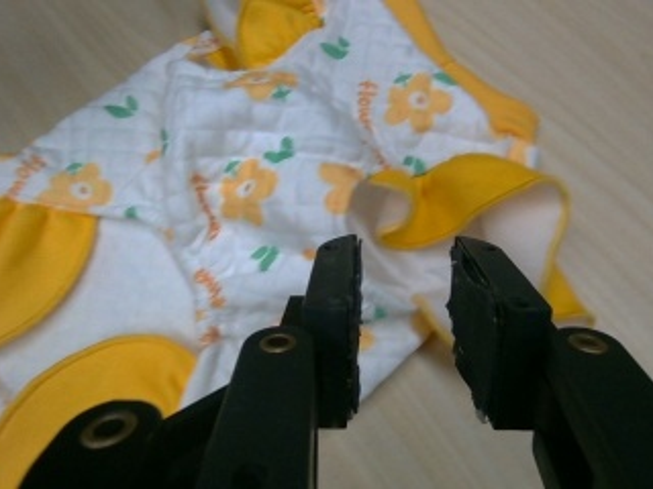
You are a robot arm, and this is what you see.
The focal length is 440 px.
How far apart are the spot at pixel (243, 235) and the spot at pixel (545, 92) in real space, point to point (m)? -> 0.167 metres
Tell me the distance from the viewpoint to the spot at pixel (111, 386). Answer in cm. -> 17.9 centimetres
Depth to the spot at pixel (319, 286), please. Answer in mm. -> 76 millimetres
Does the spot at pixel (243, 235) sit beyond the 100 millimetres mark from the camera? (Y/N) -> Y
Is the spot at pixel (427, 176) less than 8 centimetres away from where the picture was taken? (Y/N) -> N
